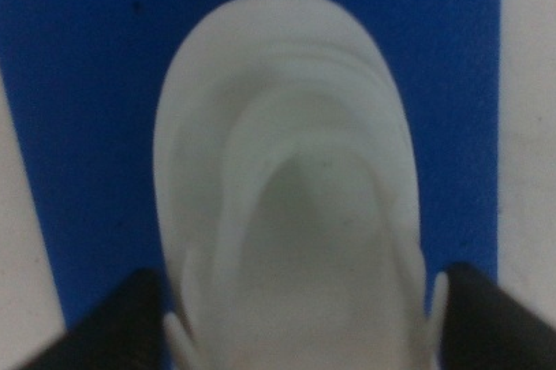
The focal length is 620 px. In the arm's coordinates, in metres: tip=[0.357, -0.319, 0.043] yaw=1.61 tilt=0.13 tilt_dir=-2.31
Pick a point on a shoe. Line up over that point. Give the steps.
Shoe: pixel (294, 174)
Where the gripper would land: (306, 307)
Gap right in the picture: about -0.002 m
Gap up in the picture: about 0.025 m
Picture right, in the arm's axes = (cos(yaw), sin(yaw)) = (cos(1.61), sin(1.61)) = (-0.039, 0.999)
Picture up, in the arm's axes = (-sin(yaw), cos(yaw)) = (-0.999, -0.039)
Move = gap right * picture right + gap up * picture up = -0.002 * (-0.039, 0.999) + 0.025 * (-0.999, -0.039) = (-0.025, -0.003) m
Goal = tip + move = (0.357, -0.319) + (-0.025, -0.003) = (0.332, -0.322) m
Distance to move = sqrt((-0.025)^2 + (-0.003)^2) = 0.025 m
Lined up to begin with (within 0.02 m)? 0.025 >= 0.02, so no
